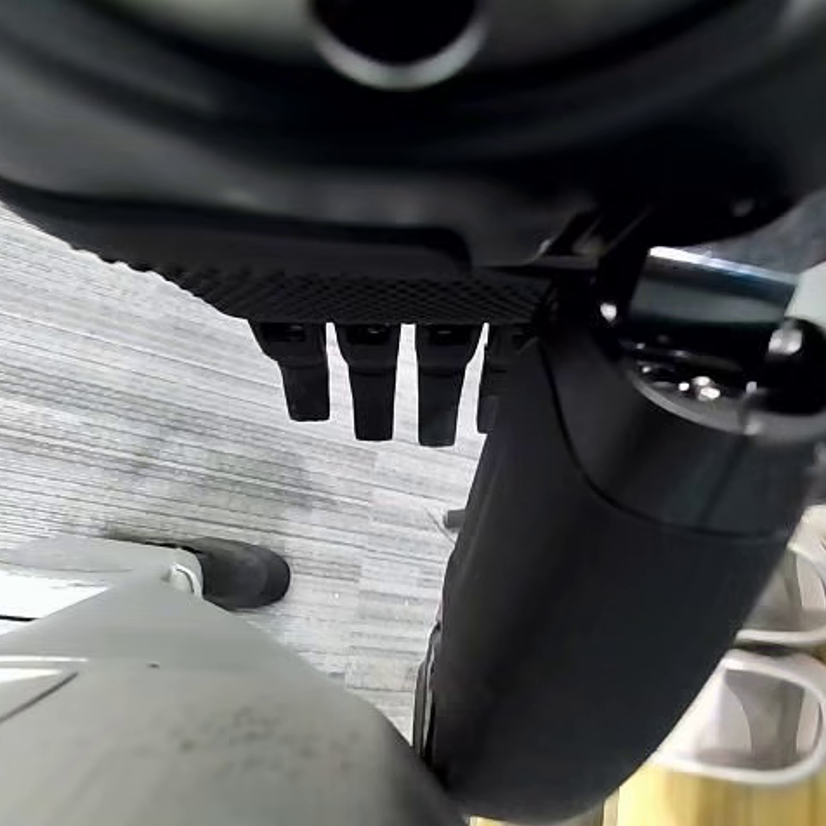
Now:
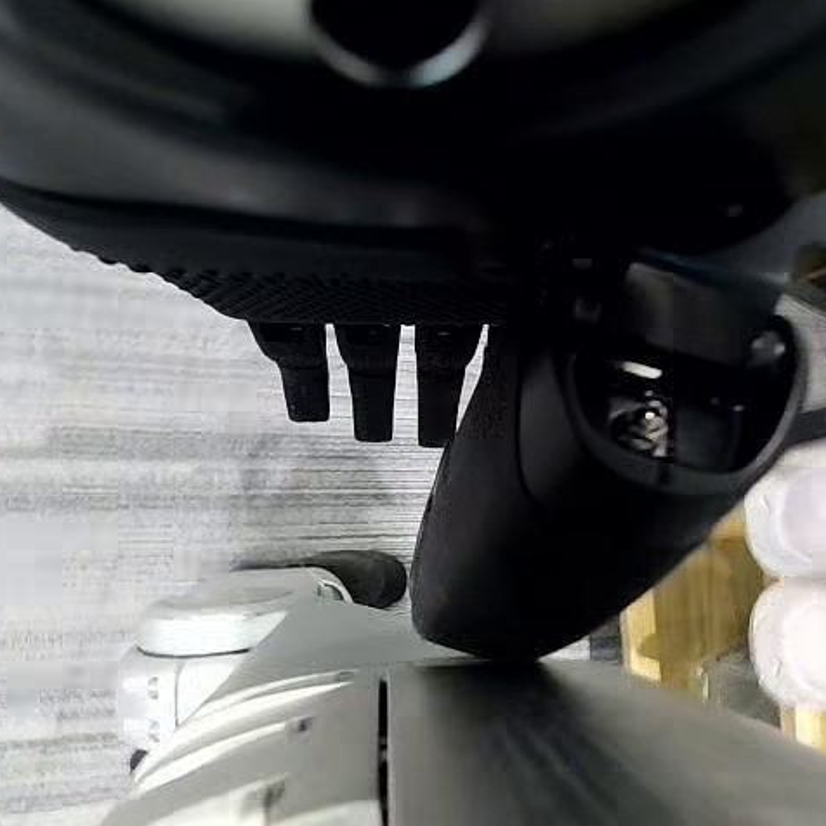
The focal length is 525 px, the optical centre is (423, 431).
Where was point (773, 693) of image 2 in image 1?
hidden
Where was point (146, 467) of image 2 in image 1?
[27, 409]
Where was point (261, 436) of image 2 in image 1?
[164, 403]
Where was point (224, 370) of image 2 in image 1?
[139, 327]
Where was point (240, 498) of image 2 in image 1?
[127, 463]
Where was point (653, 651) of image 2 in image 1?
hidden
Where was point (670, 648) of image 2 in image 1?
hidden
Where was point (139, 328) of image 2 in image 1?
[54, 262]
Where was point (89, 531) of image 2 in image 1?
out of view
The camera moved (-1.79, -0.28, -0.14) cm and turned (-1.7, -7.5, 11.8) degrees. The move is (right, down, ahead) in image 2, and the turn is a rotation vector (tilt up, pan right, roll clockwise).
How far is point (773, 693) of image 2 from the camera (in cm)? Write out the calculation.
Same point in image 1: hidden, so can't triangulate
Depth by eye ≈ 33.8 cm
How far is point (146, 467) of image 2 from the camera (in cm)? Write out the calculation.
Same point in image 1: (27, 409)
Lens distortion: small
Without the rotation = (27, 409) rotated by (1.7, 7.5, -11.8) degrees = (127, 464)
Shift in x = 127 - 146 = -19 px
Pixels from centre = 127 - 423 = -296 px
Depth = (focal length · move right - pixels from centre · move ahead) / shift = (525 · (-1.79) - (-296) · (-0.14)) / (-19) = (-939.75 - 41.44) / (-19) = -981.19 / (-19) = 51.6 cm
